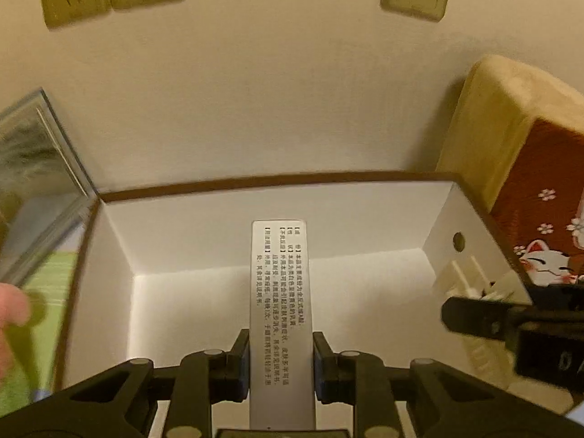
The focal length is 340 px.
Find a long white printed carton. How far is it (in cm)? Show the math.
Location: (281, 295)
Edges: (250, 324), (312, 324)
Size in pixels = 312 - 250 = 62 px
Real size ≈ 2.5 cm
Depth = focal length · real size / size in pixels = 340 · 2.5 / 62 = 13.7 cm
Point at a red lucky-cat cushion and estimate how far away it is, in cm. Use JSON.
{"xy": [564, 204], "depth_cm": 23.2}
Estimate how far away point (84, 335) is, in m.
0.202
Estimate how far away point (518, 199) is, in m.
0.247
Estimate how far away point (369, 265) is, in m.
0.366
